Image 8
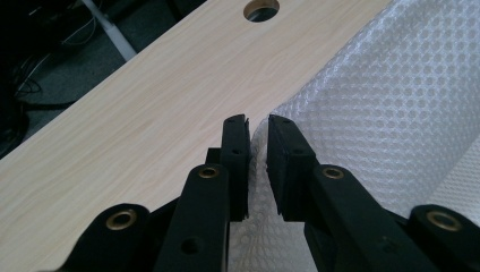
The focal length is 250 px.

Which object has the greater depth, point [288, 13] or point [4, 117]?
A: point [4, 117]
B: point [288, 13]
A: point [4, 117]
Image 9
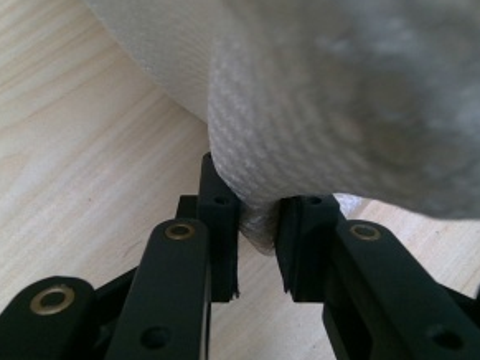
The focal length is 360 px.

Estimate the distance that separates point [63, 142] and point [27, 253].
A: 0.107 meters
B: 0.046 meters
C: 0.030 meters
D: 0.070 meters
B: 0.046 meters
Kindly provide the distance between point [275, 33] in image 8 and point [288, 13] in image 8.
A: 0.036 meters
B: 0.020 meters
A: 0.036 meters
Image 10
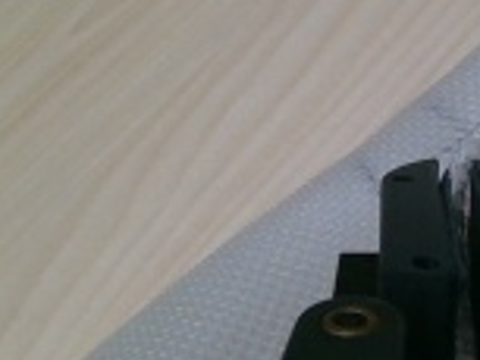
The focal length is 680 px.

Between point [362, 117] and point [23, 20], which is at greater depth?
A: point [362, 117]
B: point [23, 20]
B: point [23, 20]
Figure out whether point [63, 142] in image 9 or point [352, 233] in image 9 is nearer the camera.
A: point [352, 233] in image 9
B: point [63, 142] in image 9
A: point [352, 233] in image 9
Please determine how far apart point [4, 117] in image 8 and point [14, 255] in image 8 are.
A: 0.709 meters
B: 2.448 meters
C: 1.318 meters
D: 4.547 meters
C: 1.318 meters
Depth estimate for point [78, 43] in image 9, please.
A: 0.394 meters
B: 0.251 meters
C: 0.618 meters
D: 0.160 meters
D: 0.160 meters
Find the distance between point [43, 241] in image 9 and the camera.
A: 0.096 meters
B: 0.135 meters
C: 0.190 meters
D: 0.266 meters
B: 0.135 meters
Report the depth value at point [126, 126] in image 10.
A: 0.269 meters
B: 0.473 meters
A: 0.269 meters
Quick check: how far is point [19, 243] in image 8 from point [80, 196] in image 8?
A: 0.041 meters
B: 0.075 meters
B: 0.075 meters
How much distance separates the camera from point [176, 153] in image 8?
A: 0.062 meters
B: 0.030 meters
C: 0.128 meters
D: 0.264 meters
D: 0.264 meters
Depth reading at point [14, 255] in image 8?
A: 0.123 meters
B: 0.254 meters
B: 0.254 meters
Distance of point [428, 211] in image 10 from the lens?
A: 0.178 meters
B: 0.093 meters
B: 0.093 meters
